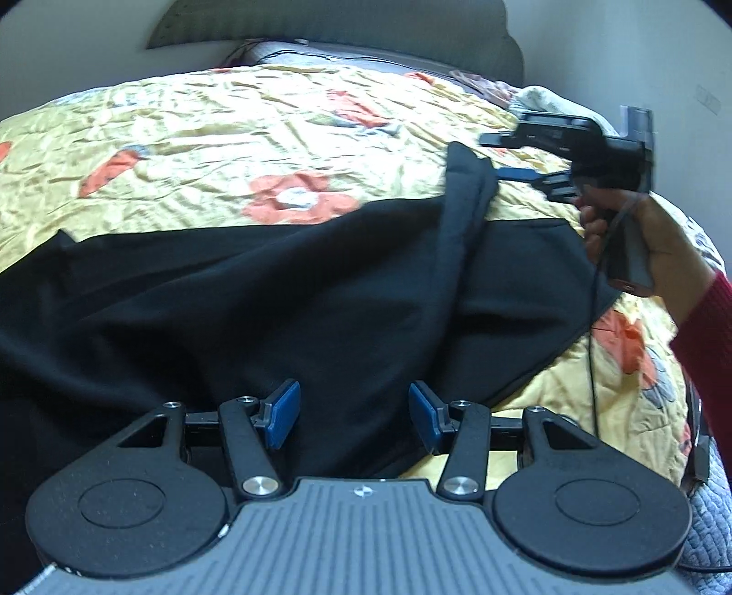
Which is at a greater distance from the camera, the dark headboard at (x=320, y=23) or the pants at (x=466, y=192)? the dark headboard
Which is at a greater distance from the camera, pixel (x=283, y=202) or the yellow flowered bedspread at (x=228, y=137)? the yellow flowered bedspread at (x=228, y=137)
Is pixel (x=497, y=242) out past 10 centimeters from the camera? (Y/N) Y
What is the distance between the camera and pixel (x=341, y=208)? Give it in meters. That's 0.287 meters.
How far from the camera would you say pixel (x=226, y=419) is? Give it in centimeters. Roughly 8.7 centimeters from the viewpoint.
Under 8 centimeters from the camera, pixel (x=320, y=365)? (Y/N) N
